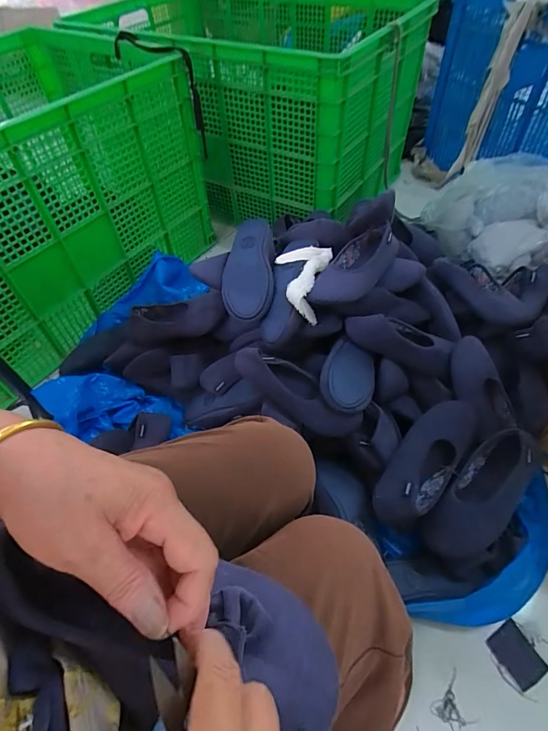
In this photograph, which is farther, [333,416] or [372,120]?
[372,120]

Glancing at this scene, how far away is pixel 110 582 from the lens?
0.19 m

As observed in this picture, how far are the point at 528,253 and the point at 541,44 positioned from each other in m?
0.69

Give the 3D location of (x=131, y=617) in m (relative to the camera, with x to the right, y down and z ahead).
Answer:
(-0.072, 0.127, 0.197)

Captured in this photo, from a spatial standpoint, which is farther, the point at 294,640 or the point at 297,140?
the point at 297,140

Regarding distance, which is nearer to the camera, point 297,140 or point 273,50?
point 273,50

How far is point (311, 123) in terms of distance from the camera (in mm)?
1070

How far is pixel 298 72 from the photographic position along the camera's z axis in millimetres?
959

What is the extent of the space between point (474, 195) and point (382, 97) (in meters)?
0.40

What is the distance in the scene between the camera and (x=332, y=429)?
72.1 centimetres

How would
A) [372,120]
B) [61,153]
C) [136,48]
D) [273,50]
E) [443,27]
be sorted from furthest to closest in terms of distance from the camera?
[443,27], [372,120], [136,48], [273,50], [61,153]

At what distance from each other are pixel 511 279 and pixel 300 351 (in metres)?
0.57

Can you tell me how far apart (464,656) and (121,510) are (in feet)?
2.36

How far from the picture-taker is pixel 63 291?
992 millimetres

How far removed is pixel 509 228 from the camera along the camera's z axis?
1087 millimetres

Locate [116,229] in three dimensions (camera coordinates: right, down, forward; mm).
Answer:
(-422, -361, 1047)

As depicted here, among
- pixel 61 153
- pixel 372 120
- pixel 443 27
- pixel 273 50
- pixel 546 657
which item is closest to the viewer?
pixel 546 657

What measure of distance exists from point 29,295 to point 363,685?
0.98 meters

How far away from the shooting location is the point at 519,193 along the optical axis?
1.16m

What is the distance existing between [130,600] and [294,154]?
1196 mm

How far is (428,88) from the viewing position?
5.930 feet

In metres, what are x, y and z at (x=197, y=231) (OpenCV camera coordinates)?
(-0.250, -0.438, 1.291)

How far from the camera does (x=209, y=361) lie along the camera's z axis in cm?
88.8
